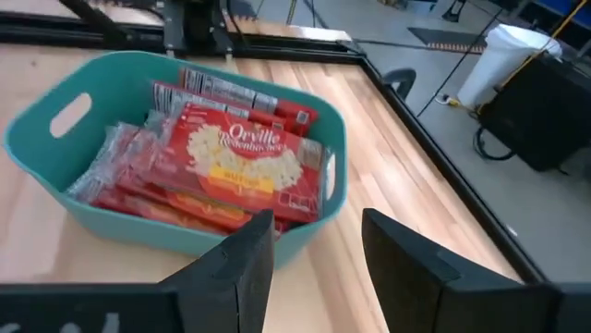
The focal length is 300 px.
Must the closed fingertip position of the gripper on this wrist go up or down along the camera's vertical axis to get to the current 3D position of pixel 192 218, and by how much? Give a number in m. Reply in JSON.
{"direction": "down", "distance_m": 0.027}

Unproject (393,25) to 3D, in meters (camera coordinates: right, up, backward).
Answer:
(1.140, 1.611, -3.352)

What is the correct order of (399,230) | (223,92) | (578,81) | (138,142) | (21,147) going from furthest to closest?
(578,81) → (223,92) → (138,142) → (21,147) → (399,230)

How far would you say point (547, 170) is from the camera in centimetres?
199.1

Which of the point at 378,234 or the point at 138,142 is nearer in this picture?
the point at 378,234

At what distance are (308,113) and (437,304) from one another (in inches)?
11.91

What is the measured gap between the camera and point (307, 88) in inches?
23.10

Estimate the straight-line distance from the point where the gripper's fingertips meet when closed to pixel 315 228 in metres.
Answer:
0.14

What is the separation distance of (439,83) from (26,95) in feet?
9.16

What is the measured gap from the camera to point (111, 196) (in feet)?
0.84

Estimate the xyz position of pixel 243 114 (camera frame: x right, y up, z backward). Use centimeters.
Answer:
(-5.5, 6.0, -33.1)

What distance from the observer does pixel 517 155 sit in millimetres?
2024

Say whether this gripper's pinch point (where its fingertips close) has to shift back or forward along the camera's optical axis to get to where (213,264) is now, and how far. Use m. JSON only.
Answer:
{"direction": "back", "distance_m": 0.045}

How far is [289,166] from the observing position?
1.010 feet

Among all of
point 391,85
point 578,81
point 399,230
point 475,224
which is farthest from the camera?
point 578,81

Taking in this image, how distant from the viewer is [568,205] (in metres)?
1.80

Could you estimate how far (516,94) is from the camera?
1.94 metres

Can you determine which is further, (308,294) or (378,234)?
(308,294)

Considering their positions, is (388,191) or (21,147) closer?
(21,147)

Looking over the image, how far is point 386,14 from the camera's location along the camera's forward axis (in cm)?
354.6

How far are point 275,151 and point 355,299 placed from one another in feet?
0.59

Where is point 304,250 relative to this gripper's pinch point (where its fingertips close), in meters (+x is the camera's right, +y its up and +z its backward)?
(0.003, -0.076, -0.237)

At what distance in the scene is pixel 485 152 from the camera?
1.97 metres

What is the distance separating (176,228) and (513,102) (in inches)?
92.80

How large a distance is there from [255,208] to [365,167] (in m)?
0.24

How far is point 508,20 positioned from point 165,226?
5467 millimetres

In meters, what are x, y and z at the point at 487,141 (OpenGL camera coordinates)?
(1.364, 0.191, -2.080)
